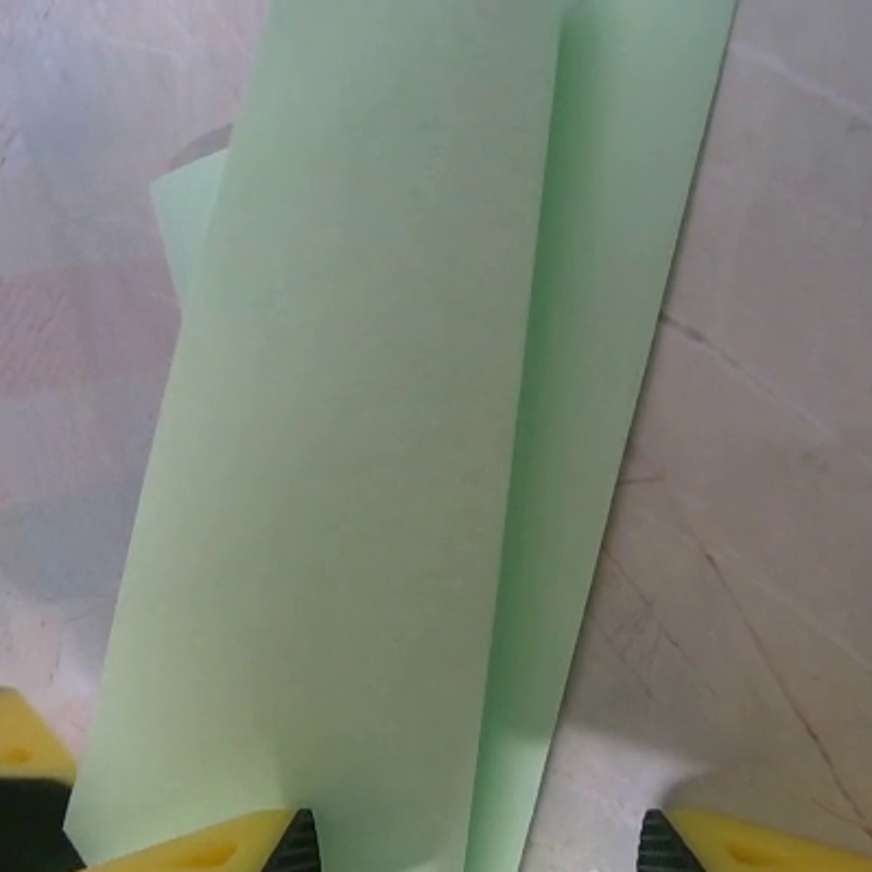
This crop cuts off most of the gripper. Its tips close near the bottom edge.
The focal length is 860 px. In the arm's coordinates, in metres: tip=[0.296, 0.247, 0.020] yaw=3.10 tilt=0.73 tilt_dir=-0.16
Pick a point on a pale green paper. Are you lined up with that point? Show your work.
Pale green paper: pixel (296, 661)
Going straight down, the gripper lands at: (548, 796)
Offset right in the picture ≈ -0.021 m
Offset up in the picture ≈ 0.018 m
Picture right, in the arm's axes = (cos(yaw), sin(yaw)) = (cos(3.10), sin(3.10)) = (-0.999, 0.042)
Picture up, in the arm's axes = (-sin(yaw), cos(yaw)) = (-0.042, -0.999)
Move = offset right * picture right + offset up * picture up = -0.021 * (-0.999, 0.042) + 0.018 * (-0.042, -0.999) = (0.020, -0.019) m
Goal = tip + move = (0.296, 0.247) + (0.020, -0.019) = (0.316, 0.228) m
Length of the move = sqrt(0.020^2 + (-0.019)^2) = 0.028 m
Lined up (within 0.02 m)? 0.028 >= 0.02, so no
